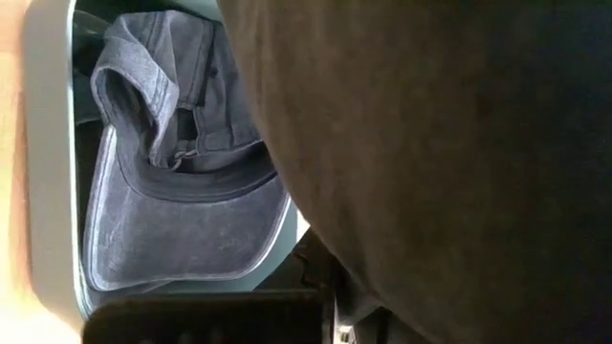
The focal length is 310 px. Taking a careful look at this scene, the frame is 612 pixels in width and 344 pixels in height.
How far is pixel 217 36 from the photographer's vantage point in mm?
276

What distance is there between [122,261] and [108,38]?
15.9 cm

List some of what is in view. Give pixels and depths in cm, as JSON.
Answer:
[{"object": "faded blue denim cap", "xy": [177, 200], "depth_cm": 26.3}]

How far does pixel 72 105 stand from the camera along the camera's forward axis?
165mm

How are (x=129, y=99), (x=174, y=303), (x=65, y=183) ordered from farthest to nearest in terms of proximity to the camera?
1. (x=129, y=99)
2. (x=65, y=183)
3. (x=174, y=303)

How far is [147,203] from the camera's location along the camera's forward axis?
9.45 inches

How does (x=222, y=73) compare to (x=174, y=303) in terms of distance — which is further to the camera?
(x=222, y=73)

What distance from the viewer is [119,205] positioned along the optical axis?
21.2cm

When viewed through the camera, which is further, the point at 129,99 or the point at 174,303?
the point at 129,99

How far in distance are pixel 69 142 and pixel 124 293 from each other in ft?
0.46

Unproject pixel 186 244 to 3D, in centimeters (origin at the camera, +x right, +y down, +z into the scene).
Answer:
(-11.3, 6.4, 27.9)

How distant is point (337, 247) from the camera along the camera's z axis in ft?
0.24

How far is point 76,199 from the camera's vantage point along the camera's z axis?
171 millimetres

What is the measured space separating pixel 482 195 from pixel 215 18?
0.931 ft

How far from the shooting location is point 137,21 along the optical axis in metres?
0.21

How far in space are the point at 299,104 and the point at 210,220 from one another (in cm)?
24.1

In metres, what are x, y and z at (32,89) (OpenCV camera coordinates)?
(-0.176, -0.053, 0.193)

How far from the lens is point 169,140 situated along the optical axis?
0.872 feet
